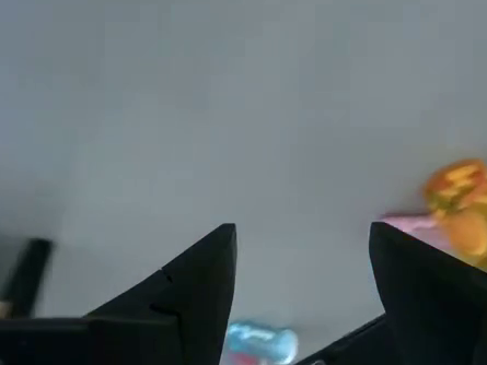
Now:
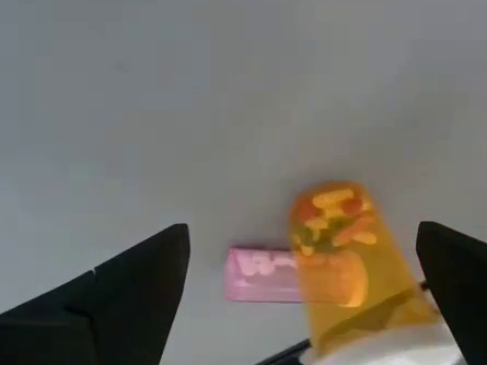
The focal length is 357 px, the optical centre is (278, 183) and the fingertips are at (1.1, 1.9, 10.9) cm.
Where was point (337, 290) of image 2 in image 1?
[462, 243]
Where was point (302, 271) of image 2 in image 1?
[435, 229]
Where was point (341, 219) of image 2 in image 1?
[468, 186]
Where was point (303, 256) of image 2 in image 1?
[437, 217]
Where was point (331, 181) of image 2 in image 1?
[460, 161]
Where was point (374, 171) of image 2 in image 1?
out of view
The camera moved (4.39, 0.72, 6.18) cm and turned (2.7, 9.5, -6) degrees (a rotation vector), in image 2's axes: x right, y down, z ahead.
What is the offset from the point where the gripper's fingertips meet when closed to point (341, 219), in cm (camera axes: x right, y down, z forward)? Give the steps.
In image 1: (468, 186)
Lens distortion: small
Corrected for the turn = (468, 186) rotated by (-2.7, -9.5, 6) degrees = (396, 218)
Disparity in x = 396 − 341 = 55 px
Pixels from centre = 396 − 278 = 118 px
Depth = (focal length × move right − pixels from centre × move ahead) ÷ disparity = (357 × 4.39 − 118 × 6.18) ÷ 55 = (1567.23 − 729.24) ÷ 55 = 837.99 ÷ 55 = 15.2 cm
Right of the camera = (x − centre x) × depth ÷ focal length = (341 − 278) × 15.2 ÷ 357 = 2.7 cm
Down from the camera = (y − centre y) × depth ÷ focal length = (219 − 183) × 15.2 ÷ 357 = 1.5 cm
From the fingertips = (right, down, depth) − fingertips = (2.7, 1.5, 15.2) − (1.1, 1.9, 10.9) = (1.6, -0.4, 4.3) cm
Between the fingers? no
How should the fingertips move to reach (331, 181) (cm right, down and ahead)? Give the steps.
In image 1: (460, 161)
Lens distortion: small
Corrected for the turn = (460, 161) rotated by (-2.7, -9.5, 6) degrees = (391, 194)
Disparity in x = 391 − 331 = 60 px
Pixels from centre = 391 − 278 = 113 px
Depth = (focal length × move right − pixels from centre × move ahead) ÷ disparity = (357 × 4.39 − 113 × 6.18) ÷ 60 = (1567.23 − 698.34) ÷ 60 = 868.89 ÷ 60 = 14.5 cm
Right of the camera = (x − centre x) × depth ÷ focal length = (331 − 278) × 14.5 ÷ 357 = 2.2 cm
Down from the camera = (y − centre y) × depth ÷ focal length = (181 − 183) × 14.5 ÷ 357 = -0.1 cm
From the fingertips = (right, down, depth) − fingertips = (2.2, -0.1, 14.5) − (1.1, 1.9, 10.9) = (1.1, -2.0, 3.6) cm
Between the fingers? no
